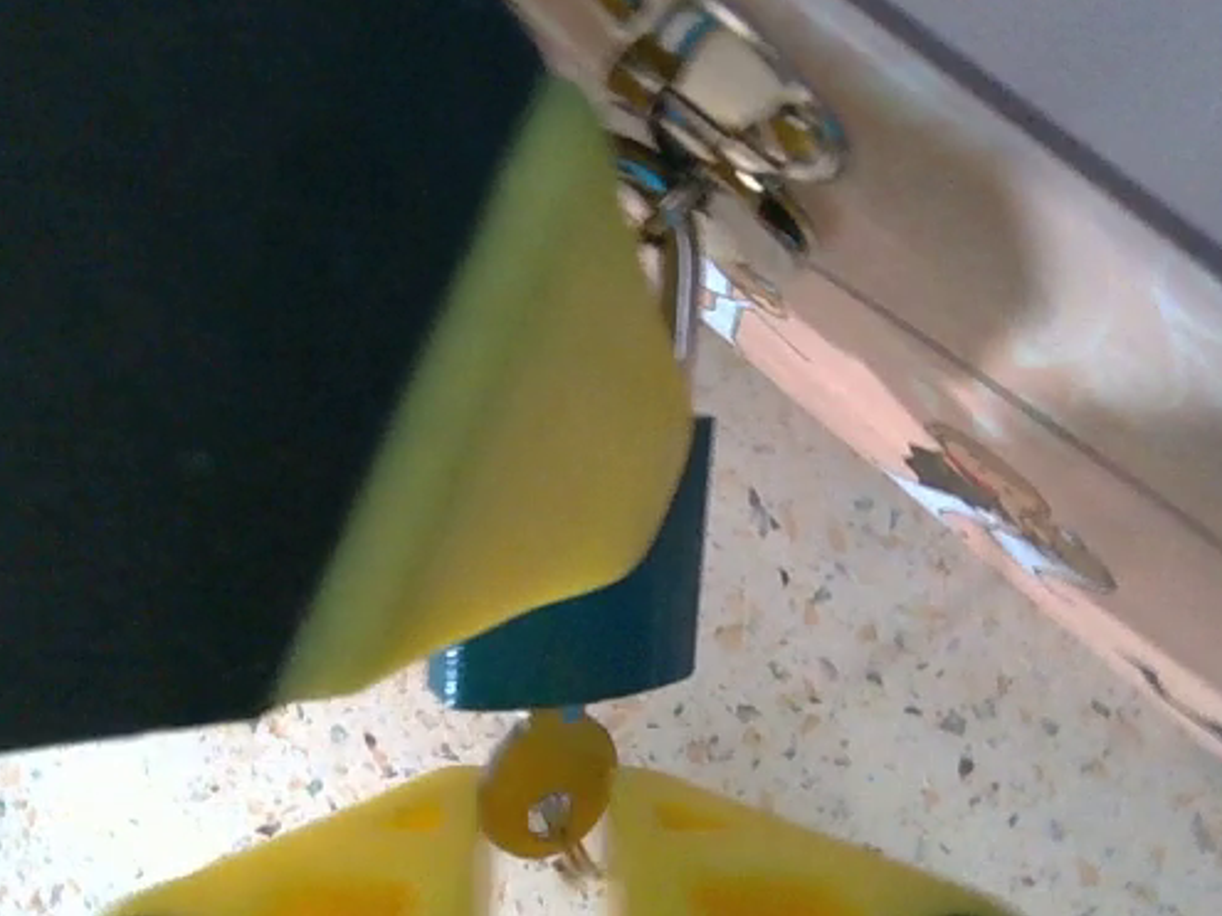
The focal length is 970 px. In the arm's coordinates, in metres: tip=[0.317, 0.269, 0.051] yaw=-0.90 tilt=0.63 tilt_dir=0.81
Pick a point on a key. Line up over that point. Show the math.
Key: at (549, 786)
Going straight down, the gripper lands at: (546, 815)
Error right in the picture ≈ 0.000 m
Error up in the picture ≈ 0.004 m
Picture right, in the arm's axes = (cos(yaw), sin(yaw)) = (cos(-0.90), sin(-0.90)) = (0.622, -0.783)
Picture up, in the arm's axes = (-sin(yaw), cos(yaw)) = (0.783, 0.622)
Move = error right · picture right + error up · picture up = 0.000 · (0.622, -0.783) + 0.004 · (0.783, 0.622) = (0.003, 0.002) m
Target = tip + move = (0.317, 0.269) + (0.003, 0.002) = (0.320, 0.271) m
Distance to move = √(0.003² + 0.002²) = 0.004 m
Lined up before the move (within 0.02 m)? 0.004 < 0.02, so yes
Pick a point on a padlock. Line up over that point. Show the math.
Padlock: at (603, 608)
Going straight down, the gripper lands at: (546, 815)
Error right in the picture ≈ 0.007 m
Error up in the picture ≈ 0.020 m
Picture right, in the arm's axes = (cos(yaw), sin(yaw)) = (cos(-0.90), sin(-0.90)) = (0.622, -0.783)
Picture up, in the arm's axes = (-sin(yaw), cos(yaw)) = (0.783, 0.622)
Move = error right · picture right + error up · picture up = 0.007 · (0.622, -0.783) + 0.020 · (0.783, 0.622) = (0.020, 0.007) m
Target = tip + move = (0.317, 0.269) + (0.020, 0.007) = (0.337, 0.276) m
Distance to move = √(0.020² + 0.007²) = 0.021 m
Lined up before the move (within 0.02 m)? 0.021 ≥ 0.02, so no
